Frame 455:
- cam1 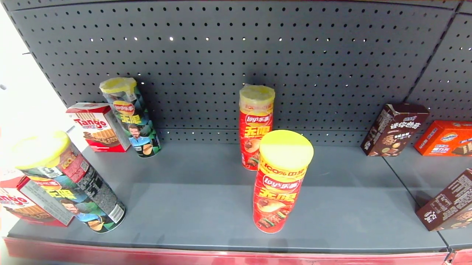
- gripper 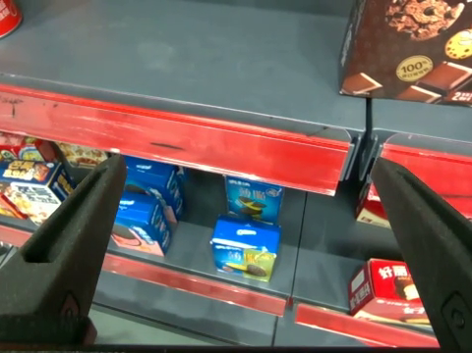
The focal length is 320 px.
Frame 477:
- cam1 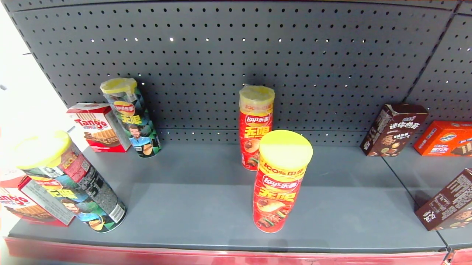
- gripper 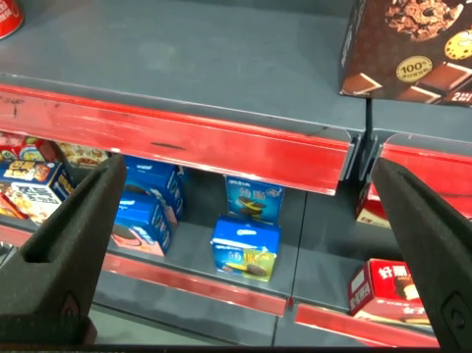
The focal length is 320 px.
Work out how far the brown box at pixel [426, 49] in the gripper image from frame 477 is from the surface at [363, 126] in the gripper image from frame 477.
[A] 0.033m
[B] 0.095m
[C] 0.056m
[C]
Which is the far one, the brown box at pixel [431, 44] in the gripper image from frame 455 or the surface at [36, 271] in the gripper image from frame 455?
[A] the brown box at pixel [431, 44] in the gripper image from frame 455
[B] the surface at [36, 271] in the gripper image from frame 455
[A]
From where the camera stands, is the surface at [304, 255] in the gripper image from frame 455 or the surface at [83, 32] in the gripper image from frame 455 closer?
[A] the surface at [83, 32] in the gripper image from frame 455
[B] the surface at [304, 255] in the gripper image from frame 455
[A]
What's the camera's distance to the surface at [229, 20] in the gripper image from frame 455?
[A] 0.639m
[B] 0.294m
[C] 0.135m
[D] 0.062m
[B]
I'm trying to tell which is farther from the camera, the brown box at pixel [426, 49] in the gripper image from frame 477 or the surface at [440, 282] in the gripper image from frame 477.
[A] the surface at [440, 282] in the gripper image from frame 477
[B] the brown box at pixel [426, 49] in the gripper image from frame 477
[B]
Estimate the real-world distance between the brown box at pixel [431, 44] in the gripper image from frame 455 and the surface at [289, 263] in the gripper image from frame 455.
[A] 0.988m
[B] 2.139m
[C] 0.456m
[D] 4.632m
[C]
